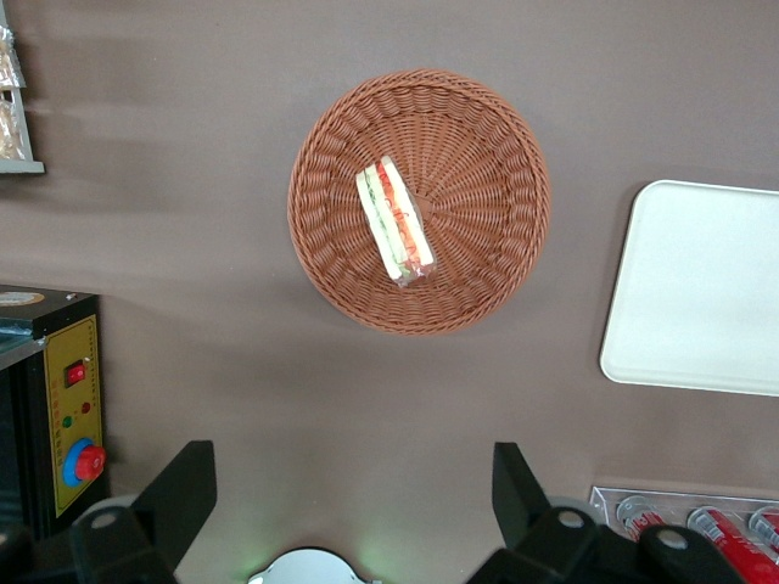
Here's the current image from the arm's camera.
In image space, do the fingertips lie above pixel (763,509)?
Yes.
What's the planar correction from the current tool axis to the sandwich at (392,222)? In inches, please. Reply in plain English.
In the gripper frame, pointing the fingers straight at the sandwich at (392,222) calls for a shift of 0.5 inches right and 3.0 inches up.
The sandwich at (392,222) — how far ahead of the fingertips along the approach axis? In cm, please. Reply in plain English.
Along the gripper's pointing direction, the sandwich at (392,222) lies ahead of the fingertips by 34.5 centimeters.
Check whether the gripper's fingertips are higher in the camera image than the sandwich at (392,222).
No.
